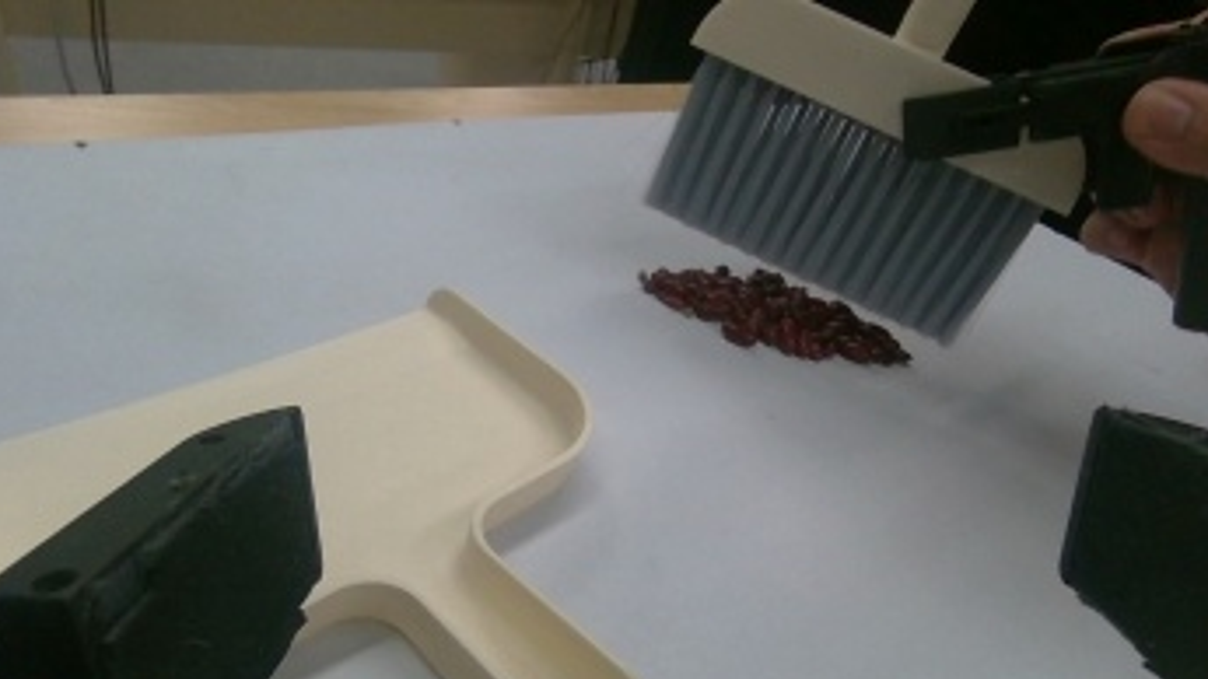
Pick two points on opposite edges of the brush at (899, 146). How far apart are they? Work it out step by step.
Actual span: about 14.6 cm
Opposite edges: (708, 58), (1041, 212)
Span in pixels = sqrt((1041 - 708)^2 + (212 - 58)^2) = 367 px
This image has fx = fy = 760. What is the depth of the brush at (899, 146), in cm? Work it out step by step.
Distance from the camera = focal length * actual span / span in pixels = 760 * 14.6 / 367 = 30.2 cm
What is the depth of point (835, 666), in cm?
22.1
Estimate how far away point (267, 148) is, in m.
0.382
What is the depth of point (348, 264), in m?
0.317
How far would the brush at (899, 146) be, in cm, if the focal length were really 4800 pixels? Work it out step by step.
Distance from the camera = focal length * actual span / span in pixels = 4800 * 14.6 / 367 = 191.0 cm
